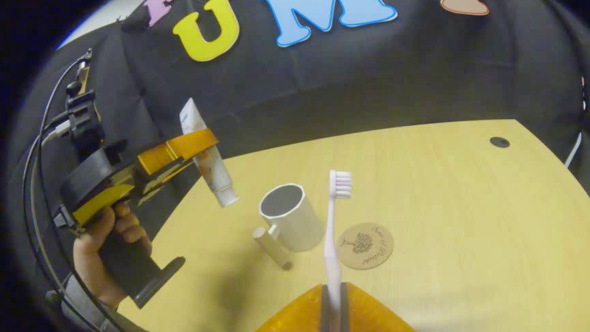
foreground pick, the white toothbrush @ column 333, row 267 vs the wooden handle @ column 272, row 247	the white toothbrush
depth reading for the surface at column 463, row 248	23cm
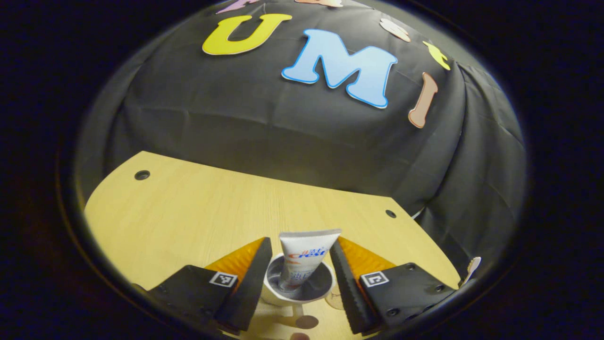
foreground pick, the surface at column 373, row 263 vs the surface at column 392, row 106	the surface at column 373, row 263
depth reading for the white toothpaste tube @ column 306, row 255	10cm
